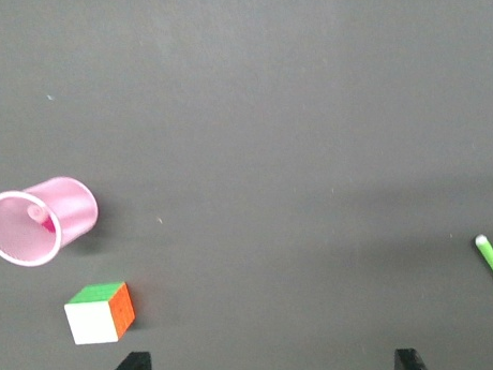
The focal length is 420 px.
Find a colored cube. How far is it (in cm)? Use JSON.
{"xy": [99, 312], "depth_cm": 55.0}
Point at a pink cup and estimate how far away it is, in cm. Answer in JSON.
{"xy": [27, 223], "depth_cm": 52.1}
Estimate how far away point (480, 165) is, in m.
0.54
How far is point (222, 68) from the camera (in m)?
0.51
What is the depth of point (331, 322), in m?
0.61
